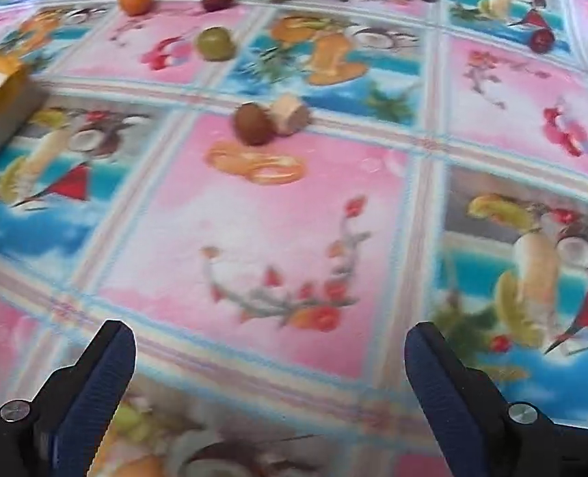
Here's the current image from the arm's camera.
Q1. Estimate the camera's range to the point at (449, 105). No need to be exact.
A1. The depth is 24 cm.

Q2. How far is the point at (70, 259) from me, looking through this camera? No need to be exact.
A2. Maybe 19 cm.

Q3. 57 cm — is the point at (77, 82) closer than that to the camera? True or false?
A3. true

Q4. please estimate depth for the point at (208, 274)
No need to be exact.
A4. I'd say 18 cm.

